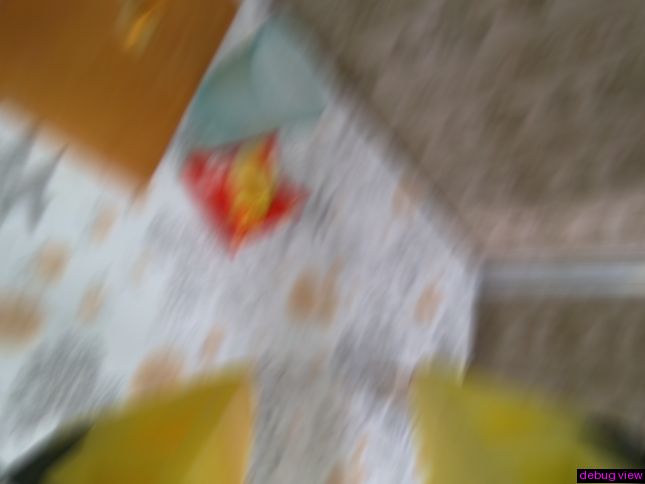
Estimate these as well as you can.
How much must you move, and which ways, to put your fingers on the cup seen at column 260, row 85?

Approximately 4.8 centimetres left, 5.2 centimetres up and 22.1 centimetres forward.

